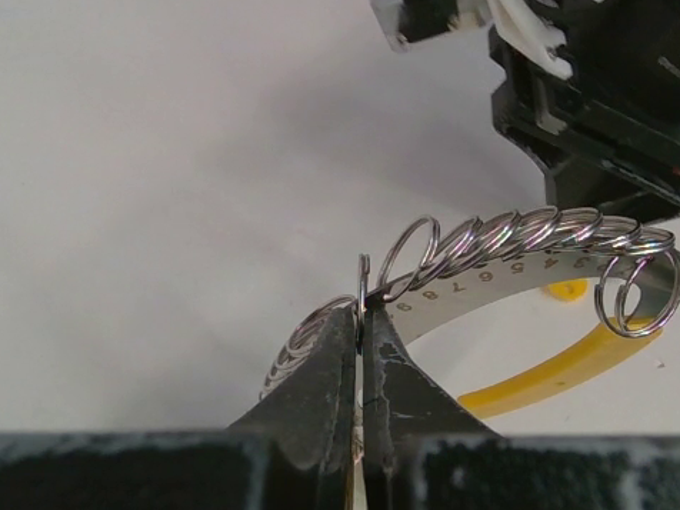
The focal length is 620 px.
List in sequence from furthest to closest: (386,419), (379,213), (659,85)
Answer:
(379,213), (659,85), (386,419)

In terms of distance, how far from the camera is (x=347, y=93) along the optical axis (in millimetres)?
403

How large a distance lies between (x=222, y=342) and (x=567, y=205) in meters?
0.178

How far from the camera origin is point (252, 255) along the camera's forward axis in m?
0.335

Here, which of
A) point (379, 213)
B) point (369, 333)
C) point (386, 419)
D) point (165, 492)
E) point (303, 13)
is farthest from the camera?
point (303, 13)

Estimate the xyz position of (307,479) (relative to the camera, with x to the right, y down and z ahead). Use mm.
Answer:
(-2, 16, 43)

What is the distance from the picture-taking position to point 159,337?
0.311 meters

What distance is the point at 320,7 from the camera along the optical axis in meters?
0.454

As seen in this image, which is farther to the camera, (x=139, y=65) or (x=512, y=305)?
(x=139, y=65)

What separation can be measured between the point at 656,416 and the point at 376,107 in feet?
0.785

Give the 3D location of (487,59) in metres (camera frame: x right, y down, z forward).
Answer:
(0.101, -0.134, 0.416)

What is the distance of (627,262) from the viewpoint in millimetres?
134

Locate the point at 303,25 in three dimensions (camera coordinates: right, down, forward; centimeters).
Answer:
(-2.6, -16.5, 44.3)

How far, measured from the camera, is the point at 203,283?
12.86 inches

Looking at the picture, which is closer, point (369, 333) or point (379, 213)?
point (369, 333)

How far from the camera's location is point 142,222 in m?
0.350

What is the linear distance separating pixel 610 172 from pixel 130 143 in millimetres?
278

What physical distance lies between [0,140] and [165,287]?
0.161 m

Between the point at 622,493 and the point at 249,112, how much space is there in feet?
1.266

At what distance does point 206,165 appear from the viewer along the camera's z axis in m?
0.372

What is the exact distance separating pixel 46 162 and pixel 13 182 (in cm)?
2.2

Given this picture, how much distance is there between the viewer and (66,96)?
409mm

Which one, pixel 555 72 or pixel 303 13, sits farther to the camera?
pixel 303 13
